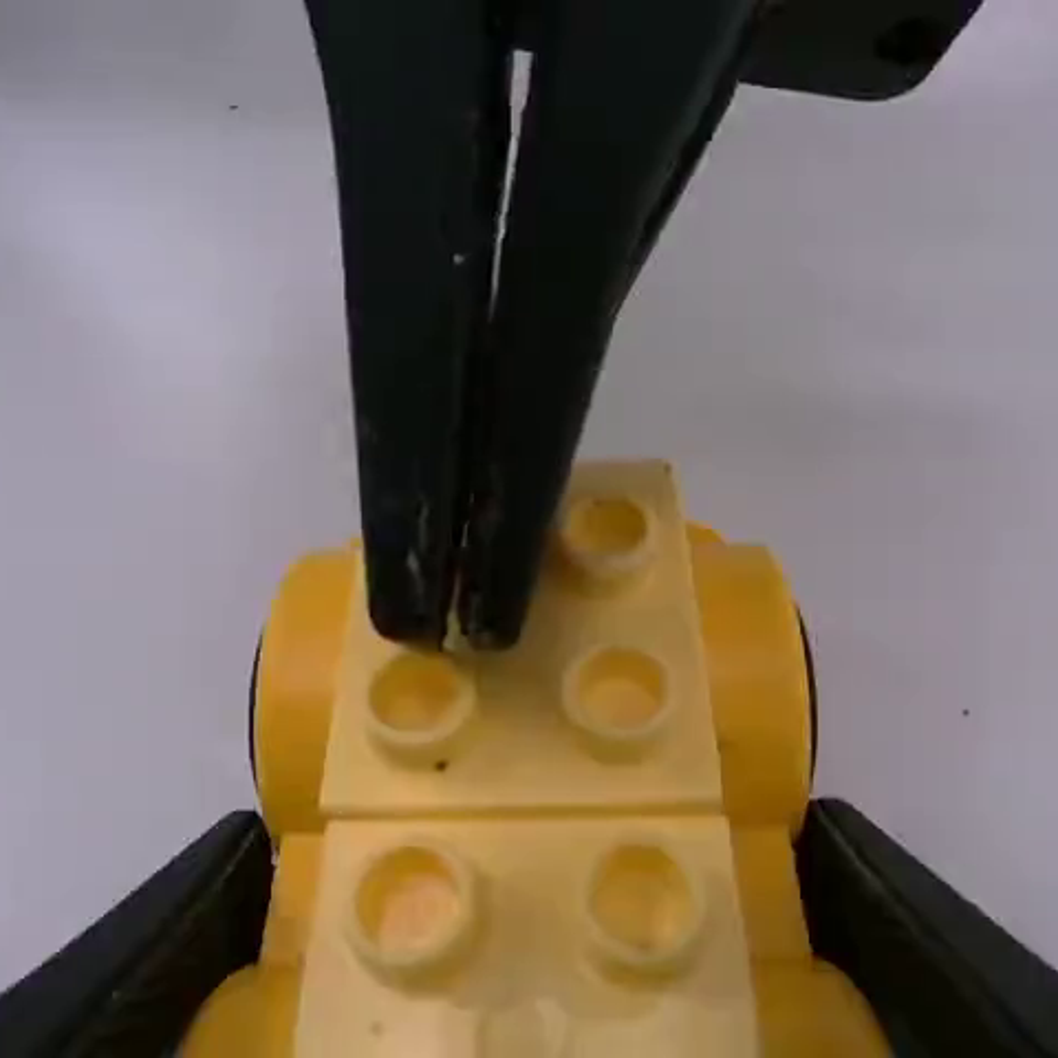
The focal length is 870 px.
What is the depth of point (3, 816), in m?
0.11
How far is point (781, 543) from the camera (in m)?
0.14
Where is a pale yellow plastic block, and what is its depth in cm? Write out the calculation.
Location: (474, 937)
Edges: (311, 936), (741, 936)
Apparent size = 741 − 311 = 430 px
True size ≈ 3.1 cm
Depth = focal length × true size ÷ apparent size = 870 × 3.1 ÷ 430 = 6.3 cm
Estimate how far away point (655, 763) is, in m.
0.07
